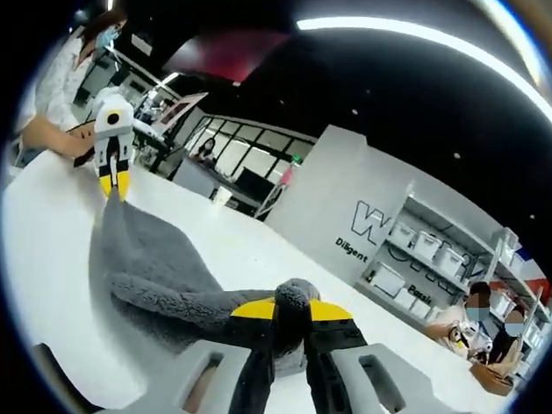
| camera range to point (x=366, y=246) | 242 cm |
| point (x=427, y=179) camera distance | 221 cm |
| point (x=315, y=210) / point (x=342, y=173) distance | 74 cm |
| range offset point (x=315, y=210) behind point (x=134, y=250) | 261 cm |
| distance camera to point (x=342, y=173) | 278 cm |
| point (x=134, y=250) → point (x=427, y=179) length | 332 cm |
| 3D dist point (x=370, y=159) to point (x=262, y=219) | 208 cm |
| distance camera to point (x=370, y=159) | 273 cm |
